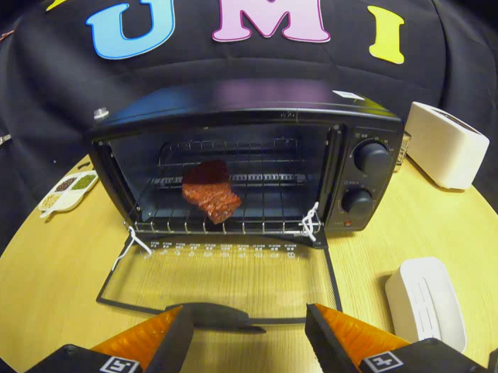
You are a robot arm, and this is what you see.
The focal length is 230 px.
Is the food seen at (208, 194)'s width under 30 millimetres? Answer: No
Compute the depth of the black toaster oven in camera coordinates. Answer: Roughly 247 millimetres
